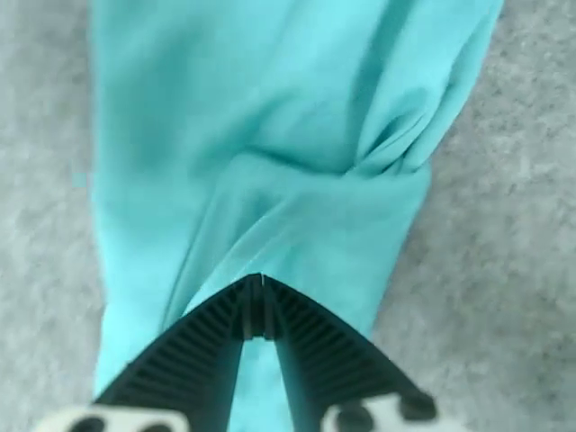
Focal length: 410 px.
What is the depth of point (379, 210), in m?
0.145
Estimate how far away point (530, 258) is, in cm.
15.7
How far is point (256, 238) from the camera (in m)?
0.151
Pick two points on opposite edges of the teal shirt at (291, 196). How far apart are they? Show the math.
Physical span ~ 13.4 cm
Opposite edges: (94, 196), (424, 196)
Span in pixels = 424 - 94 = 330 px
